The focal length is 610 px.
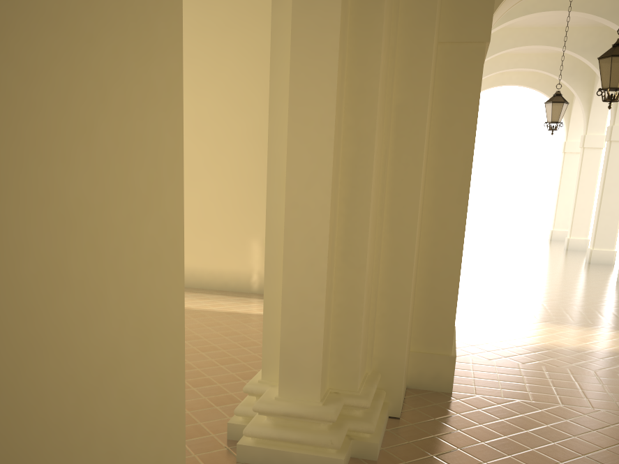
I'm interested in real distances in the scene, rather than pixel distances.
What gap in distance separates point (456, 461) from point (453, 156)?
309cm

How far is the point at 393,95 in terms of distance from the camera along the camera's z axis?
555 cm

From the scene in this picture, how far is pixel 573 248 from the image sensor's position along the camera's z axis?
22.6 metres

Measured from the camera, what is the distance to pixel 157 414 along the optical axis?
57cm

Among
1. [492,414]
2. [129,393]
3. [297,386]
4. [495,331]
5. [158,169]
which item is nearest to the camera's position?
[129,393]

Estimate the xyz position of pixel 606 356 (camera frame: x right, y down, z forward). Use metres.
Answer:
(4.11, 1.72, 8.38)

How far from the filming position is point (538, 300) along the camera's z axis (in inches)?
489

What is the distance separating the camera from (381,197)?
546 centimetres

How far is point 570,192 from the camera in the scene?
1028 inches

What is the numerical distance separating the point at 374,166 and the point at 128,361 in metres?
4.53

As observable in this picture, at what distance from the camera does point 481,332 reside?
373 inches

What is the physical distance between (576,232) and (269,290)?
20043mm

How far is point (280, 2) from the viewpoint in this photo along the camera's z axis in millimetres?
4966

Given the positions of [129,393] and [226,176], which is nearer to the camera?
[129,393]

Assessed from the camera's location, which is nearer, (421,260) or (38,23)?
(38,23)

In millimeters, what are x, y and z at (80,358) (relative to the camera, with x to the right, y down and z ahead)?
(-172, 94, 446)

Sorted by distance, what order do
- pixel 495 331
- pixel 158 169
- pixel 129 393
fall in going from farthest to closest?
pixel 495 331
pixel 158 169
pixel 129 393

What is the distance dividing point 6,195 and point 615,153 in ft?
67.2

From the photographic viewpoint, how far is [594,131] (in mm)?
22238

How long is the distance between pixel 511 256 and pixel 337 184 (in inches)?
642

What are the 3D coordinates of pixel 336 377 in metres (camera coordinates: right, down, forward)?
(0.23, 1.23, 5.09)

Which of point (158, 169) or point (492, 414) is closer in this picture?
point (158, 169)

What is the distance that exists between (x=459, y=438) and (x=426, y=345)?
1.44 meters
